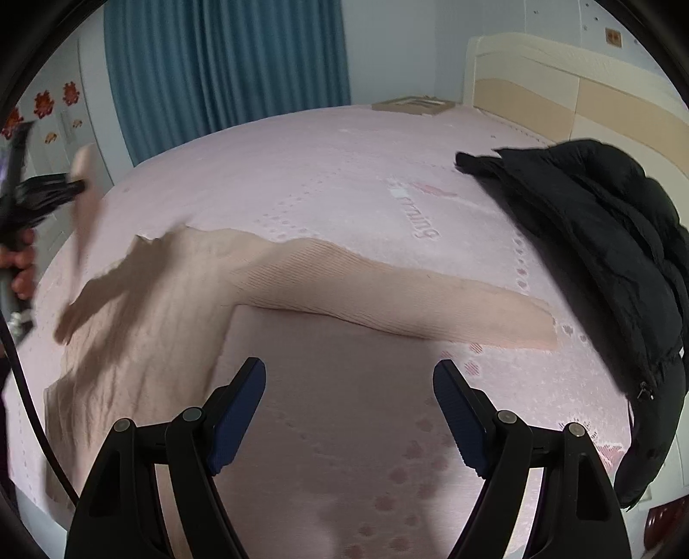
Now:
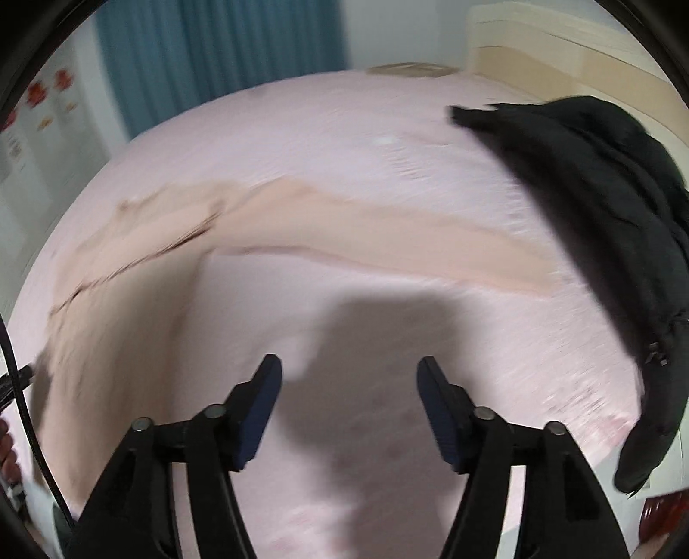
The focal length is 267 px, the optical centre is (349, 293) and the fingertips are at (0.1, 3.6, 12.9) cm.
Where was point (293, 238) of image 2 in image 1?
[318, 300]
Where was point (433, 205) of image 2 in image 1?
[448, 265]
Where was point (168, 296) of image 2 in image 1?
[195, 349]
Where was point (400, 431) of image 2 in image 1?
[403, 462]
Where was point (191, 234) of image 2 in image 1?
[214, 288]
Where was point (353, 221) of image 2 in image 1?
[374, 284]
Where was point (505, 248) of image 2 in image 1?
[514, 306]
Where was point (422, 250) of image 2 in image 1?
[439, 312]
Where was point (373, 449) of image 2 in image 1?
[377, 476]
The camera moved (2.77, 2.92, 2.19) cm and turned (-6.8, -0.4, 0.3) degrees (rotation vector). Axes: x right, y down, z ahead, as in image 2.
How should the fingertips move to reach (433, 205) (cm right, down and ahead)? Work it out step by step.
Same point in image 1: (448, 265)
Lens distortion: too large to triangulate
Estimated depth ≈ 28.2 cm
Right of the camera ≈ 9.6 cm
Down from the camera ≈ -10.1 cm
From the fingertips = (right, down, depth) − fingertips = (9.6, -10.1, 28.2) − (0.1, 3.6, 12.9) = (9.5, -13.7, 15.3) cm
Is that point where the fingertips would close? no
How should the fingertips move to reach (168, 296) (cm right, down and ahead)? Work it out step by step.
Same point in image 1: (195, 349)
Lens distortion: too large to triangulate
Estimated depth ≈ 22.7 cm
Right of the camera ≈ -18.6 cm
Down from the camera ≈ 0.3 cm
From the fingertips = (right, down, depth) − fingertips = (-18.6, 0.3, 22.7) − (0.1, 3.6, 12.9) = (-18.7, -3.3, 9.8) cm
Is that point where the fingertips would close? no
